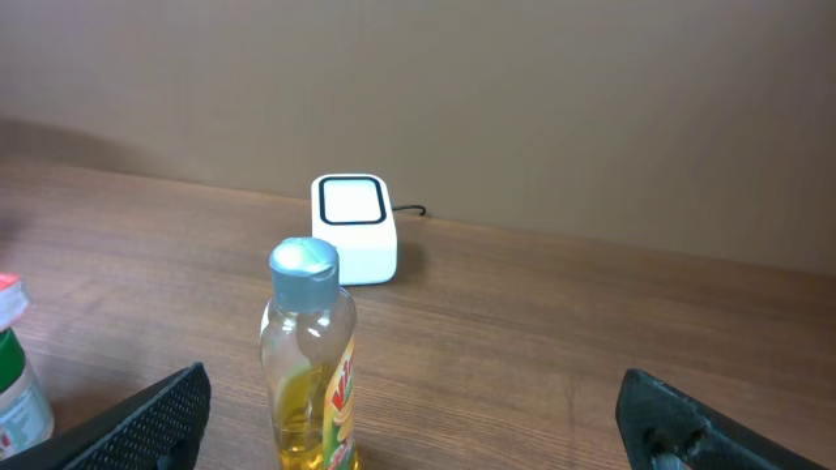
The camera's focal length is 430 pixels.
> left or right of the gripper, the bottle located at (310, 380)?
Left
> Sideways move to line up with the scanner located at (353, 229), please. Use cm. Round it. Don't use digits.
Left by seven centimetres
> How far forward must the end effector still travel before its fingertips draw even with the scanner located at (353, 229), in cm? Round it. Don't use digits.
Thirty-four centimetres
